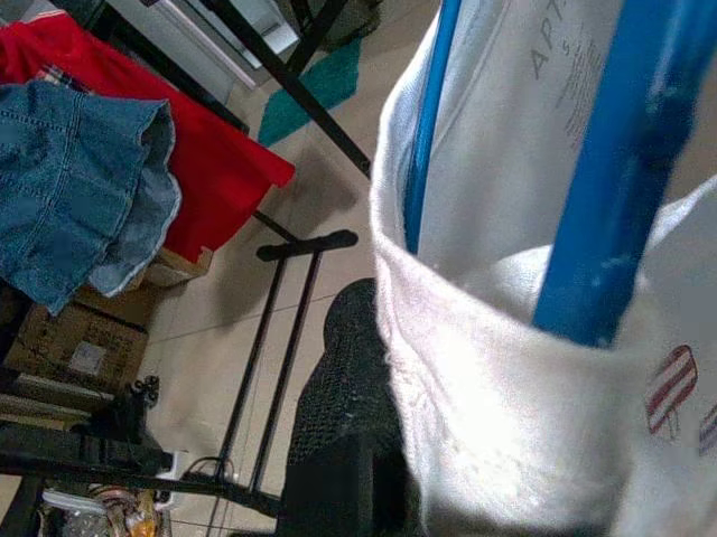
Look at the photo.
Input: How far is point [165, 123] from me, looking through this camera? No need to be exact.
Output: 80 centimetres
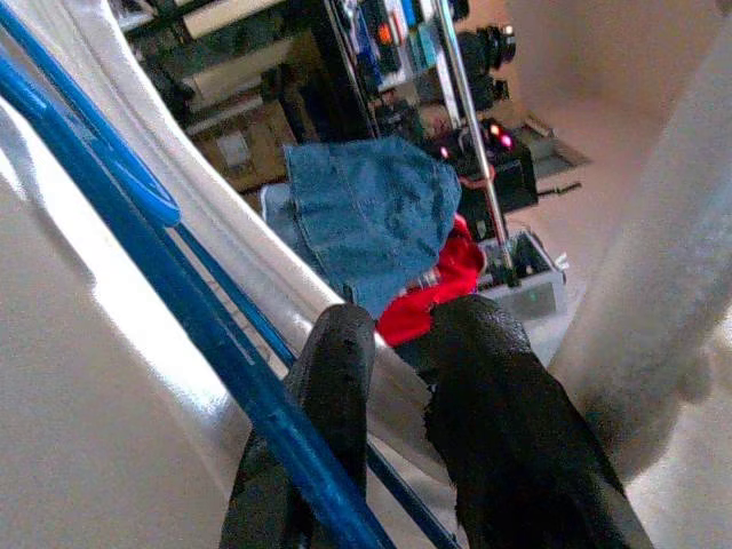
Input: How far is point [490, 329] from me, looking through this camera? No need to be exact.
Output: 7 centimetres
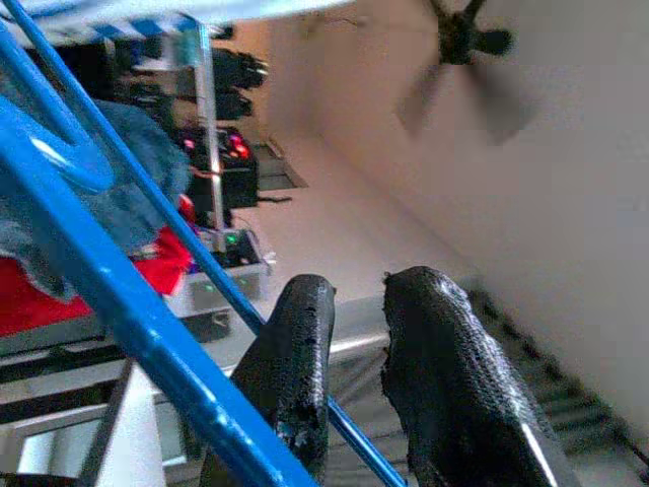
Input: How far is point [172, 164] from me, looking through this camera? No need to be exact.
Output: 91 centimetres
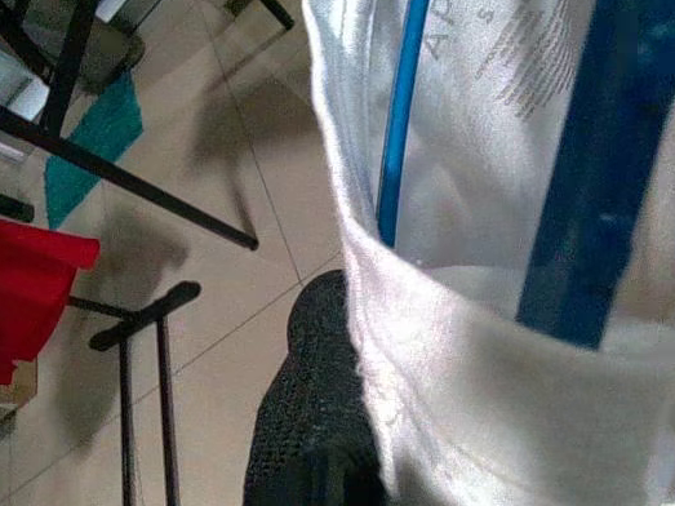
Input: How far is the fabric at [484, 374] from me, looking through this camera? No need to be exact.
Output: 7 centimetres
